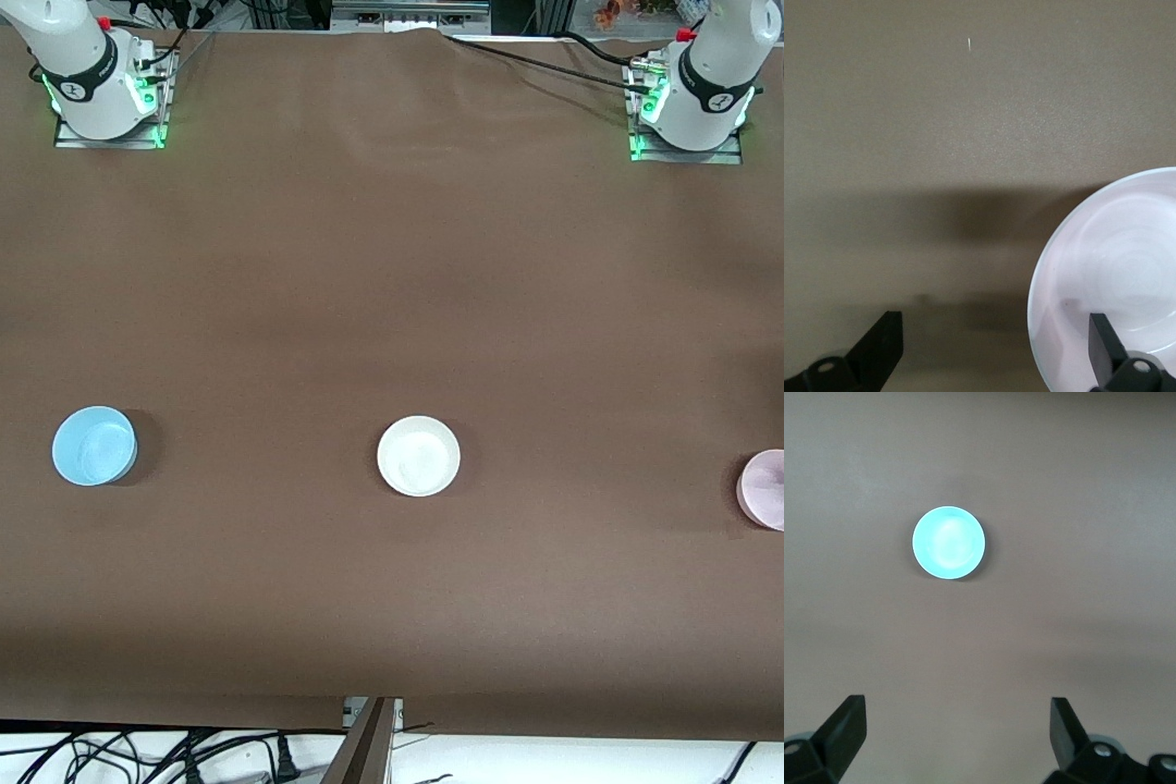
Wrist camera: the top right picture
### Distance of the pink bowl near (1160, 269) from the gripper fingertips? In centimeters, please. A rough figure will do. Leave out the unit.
9

